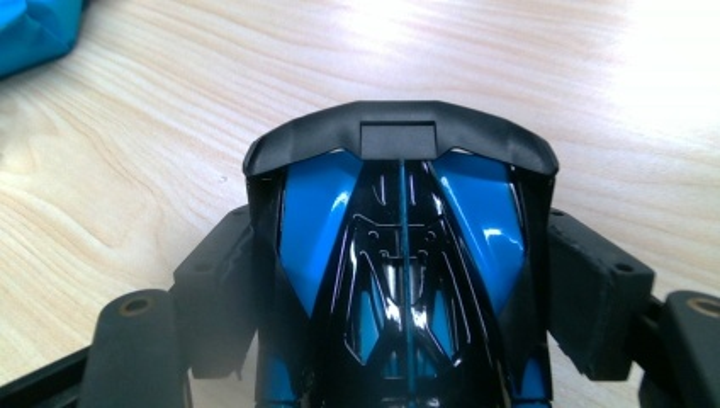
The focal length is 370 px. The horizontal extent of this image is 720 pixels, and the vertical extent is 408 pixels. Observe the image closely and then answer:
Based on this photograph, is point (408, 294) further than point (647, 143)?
No

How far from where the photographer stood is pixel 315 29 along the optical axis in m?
0.206

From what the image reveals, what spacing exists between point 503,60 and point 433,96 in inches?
1.57

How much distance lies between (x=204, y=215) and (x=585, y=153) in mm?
158

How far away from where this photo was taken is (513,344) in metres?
0.069

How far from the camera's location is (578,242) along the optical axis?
0.073 m

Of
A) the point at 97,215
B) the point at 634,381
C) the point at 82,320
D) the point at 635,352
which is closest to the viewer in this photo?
the point at 635,352

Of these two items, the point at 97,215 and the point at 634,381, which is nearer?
the point at 634,381

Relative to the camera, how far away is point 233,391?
0.361 feet

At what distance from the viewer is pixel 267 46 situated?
0.671 feet

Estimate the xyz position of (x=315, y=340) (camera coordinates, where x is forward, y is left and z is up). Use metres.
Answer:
(0.071, 0.009, -0.027)

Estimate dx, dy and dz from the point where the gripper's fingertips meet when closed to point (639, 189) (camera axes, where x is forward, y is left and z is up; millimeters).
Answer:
(24, -96, 12)

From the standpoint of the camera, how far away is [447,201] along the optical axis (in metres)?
0.070

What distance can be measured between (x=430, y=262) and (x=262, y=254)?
34 millimetres

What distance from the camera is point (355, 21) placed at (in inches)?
8.08

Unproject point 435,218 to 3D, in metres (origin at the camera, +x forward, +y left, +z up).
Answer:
(0.071, -0.015, -0.003)

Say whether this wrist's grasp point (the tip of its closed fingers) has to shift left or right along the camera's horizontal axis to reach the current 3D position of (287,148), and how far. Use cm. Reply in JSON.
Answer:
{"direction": "left", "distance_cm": 2.3}

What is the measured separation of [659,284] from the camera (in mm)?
120

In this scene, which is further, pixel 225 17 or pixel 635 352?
pixel 225 17

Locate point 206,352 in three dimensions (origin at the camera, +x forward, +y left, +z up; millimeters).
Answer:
(67, 28, -27)

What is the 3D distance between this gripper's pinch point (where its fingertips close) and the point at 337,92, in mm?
93

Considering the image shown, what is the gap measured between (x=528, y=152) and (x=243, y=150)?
0.434ft

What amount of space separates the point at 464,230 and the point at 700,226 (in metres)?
0.114

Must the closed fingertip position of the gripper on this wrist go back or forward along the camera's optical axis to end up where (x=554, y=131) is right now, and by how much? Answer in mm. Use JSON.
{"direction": "forward", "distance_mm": 41}

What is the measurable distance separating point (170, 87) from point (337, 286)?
178mm

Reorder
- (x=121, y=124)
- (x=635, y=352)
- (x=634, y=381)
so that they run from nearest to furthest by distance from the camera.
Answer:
1. (x=635, y=352)
2. (x=634, y=381)
3. (x=121, y=124)

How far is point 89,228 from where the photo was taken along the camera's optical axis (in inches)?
6.29
